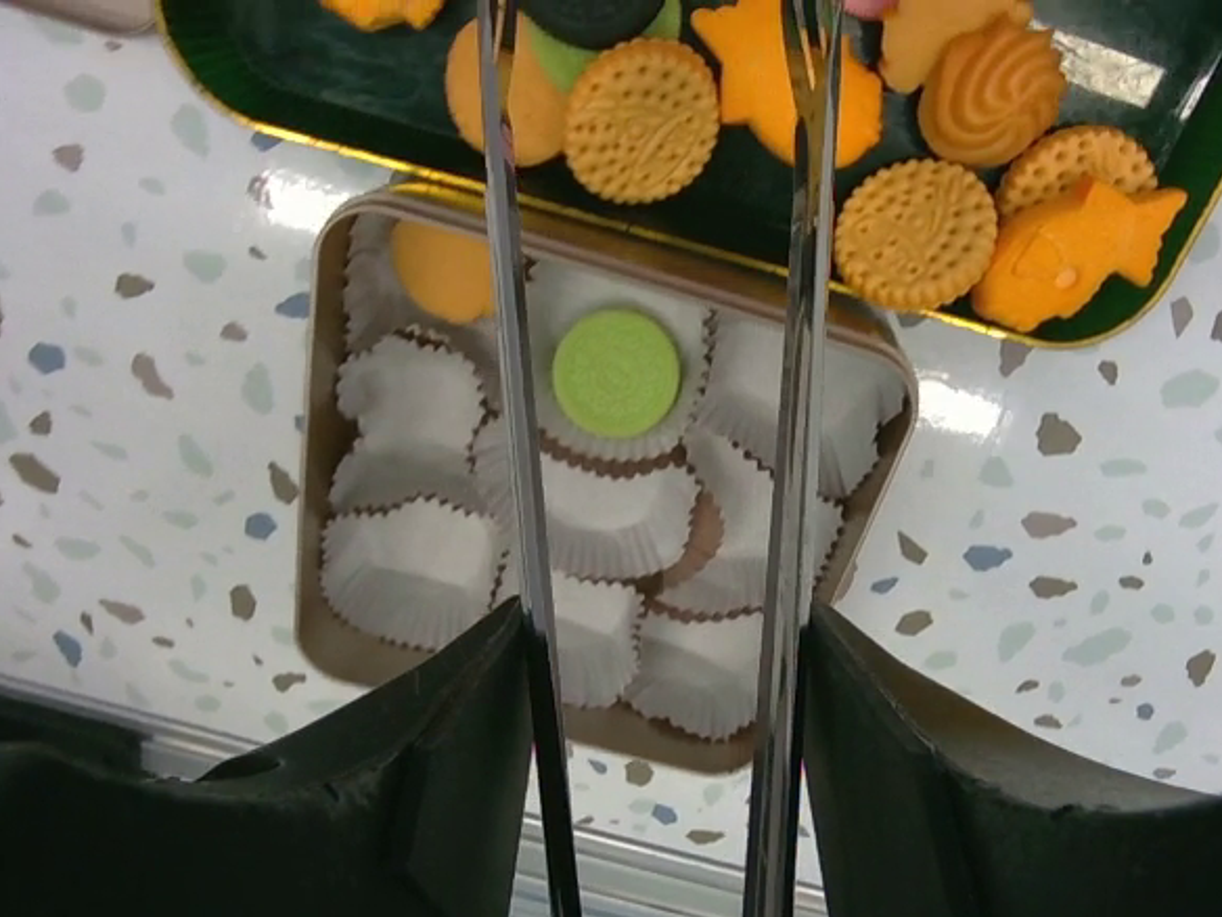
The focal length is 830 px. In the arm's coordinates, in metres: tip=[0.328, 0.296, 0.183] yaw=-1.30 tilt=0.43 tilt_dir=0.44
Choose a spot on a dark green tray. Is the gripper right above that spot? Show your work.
Dark green tray: at (1181, 74)
Spot straight below the gripper: (701, 384)
Offset right in the picture ≈ 0.141 m
Offset up in the picture ≈ 0.093 m
Picture right, in the arm's axes = (cos(yaw), sin(yaw)) = (cos(-1.30), sin(-1.30)) = (0.267, -0.964)
Picture up, in the arm's axes = (-sin(yaw), cos(yaw)) = (0.964, 0.267)
Move = offset right × picture right + offset up × picture up = 0.141 × (0.267, -0.964) + 0.093 × (0.964, 0.267) = (0.127, -0.111) m
Target = tip + move = (0.328, 0.296) + (0.127, -0.111) = (0.455, 0.185) m
Length of the move = √(0.127² + (-0.111)²) = 0.169 m
Lined up (within 0.02 m)? 0.169 ≥ 0.02, so no
